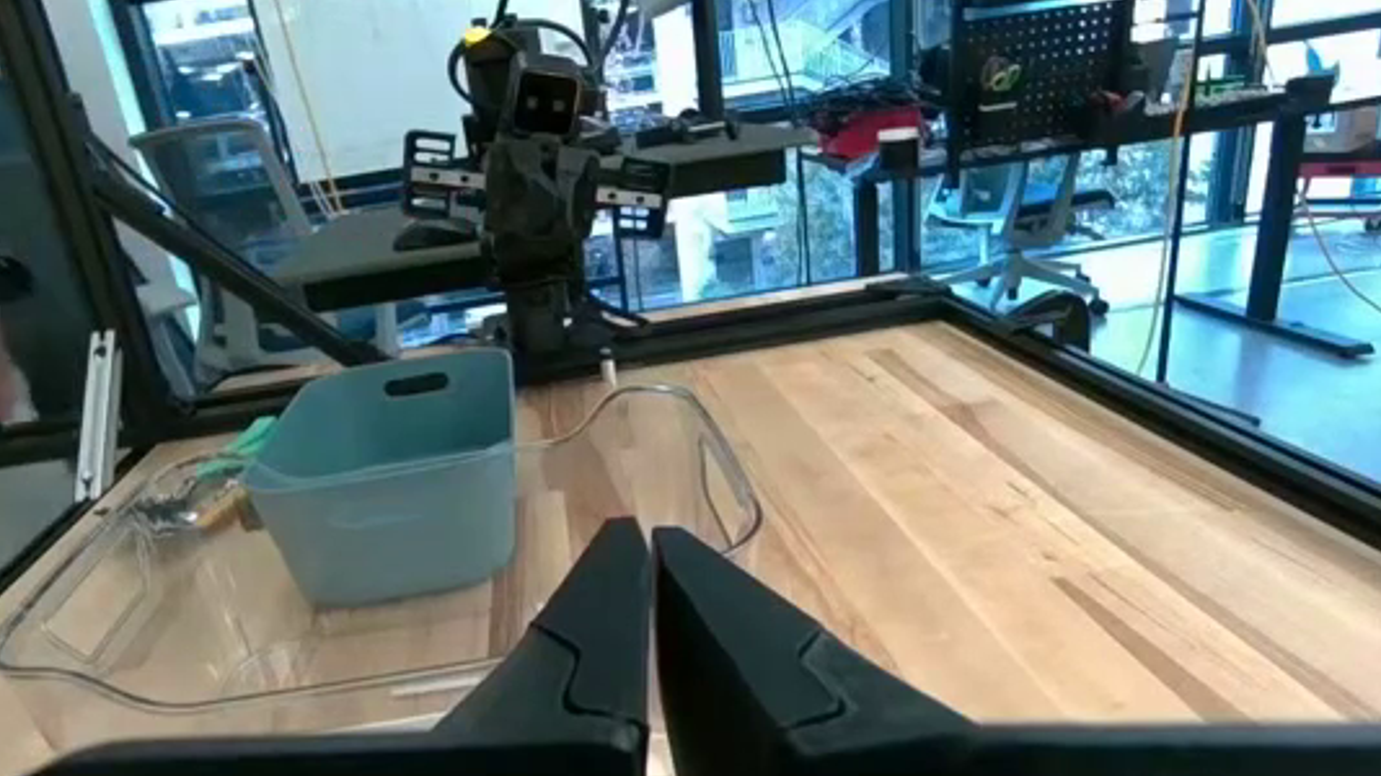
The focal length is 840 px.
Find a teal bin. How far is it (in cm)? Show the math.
Pixel: (381, 474)
Edges: (254, 501), (512, 463)
Apparent span = √((512 − 254)² + (501 − 463)²) = 261 px
Physical span ≈ 13.2 cm
Distance = focal length × physical span / apparent span = 840 × 13.2 / 261 = 42.5 cm
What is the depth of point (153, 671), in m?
0.421
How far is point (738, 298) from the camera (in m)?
0.902
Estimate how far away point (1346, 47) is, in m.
3.455
